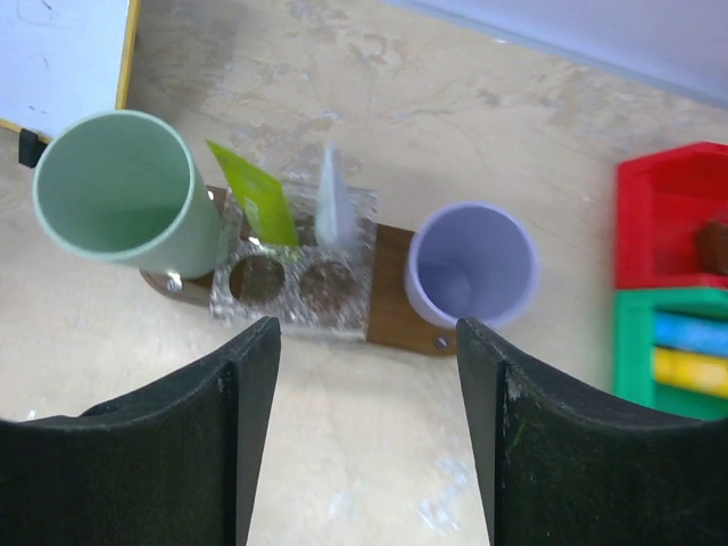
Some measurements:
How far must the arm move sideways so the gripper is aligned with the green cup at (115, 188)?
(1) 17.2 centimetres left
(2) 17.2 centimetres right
(1)
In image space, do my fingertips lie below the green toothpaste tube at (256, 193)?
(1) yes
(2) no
(1)
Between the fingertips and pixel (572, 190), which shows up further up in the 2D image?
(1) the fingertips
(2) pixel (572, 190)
(2)
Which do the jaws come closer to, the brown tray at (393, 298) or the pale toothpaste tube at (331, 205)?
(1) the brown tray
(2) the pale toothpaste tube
(2)
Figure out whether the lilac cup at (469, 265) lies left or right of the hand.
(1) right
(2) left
(1)
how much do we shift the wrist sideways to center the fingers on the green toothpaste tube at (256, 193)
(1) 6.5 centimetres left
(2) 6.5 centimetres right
(1)
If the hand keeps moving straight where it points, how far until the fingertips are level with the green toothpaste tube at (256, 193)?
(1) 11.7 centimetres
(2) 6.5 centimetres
(1)
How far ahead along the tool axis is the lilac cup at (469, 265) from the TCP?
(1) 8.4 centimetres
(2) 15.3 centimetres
(2)
